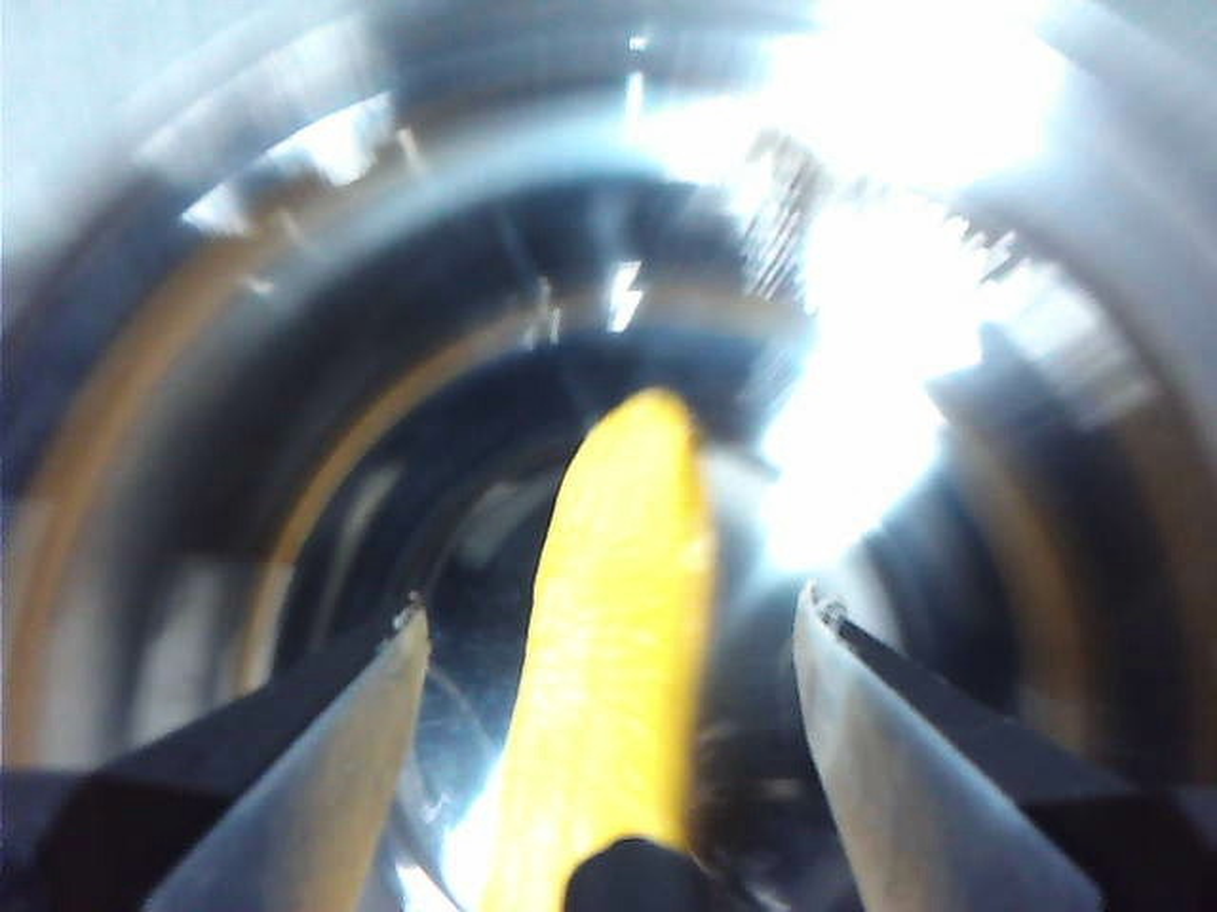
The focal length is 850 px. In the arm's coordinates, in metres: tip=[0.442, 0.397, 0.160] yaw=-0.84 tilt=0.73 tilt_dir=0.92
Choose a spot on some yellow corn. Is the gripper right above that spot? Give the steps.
Yellow corn: pixel (618, 627)
Where the gripper would land: (665, 686)
Error right in the image ≈ -0.009 m
Error up in the image ≈ 0.011 m
Image right, in the arm's axes = (cos(yaw), sin(yaw)) = (cos(-0.84), sin(-0.84)) = (0.667, -0.745)
Image up, in the arm's axes = (-sin(yaw), cos(yaw)) = (0.745, 0.667)
Move = error right × image right + error up × image up = -0.009 × (0.667, -0.745) + 0.011 × (0.745, 0.667) = (0.002, 0.014) m
Goal = tip + move = (0.442, 0.397) + (0.002, 0.014) = (0.444, 0.411) m
Distance to move = √(0.002² + 0.014²) = 0.014 m
Lined up (within 0.02 m)? 0.014 < 0.02, so yes
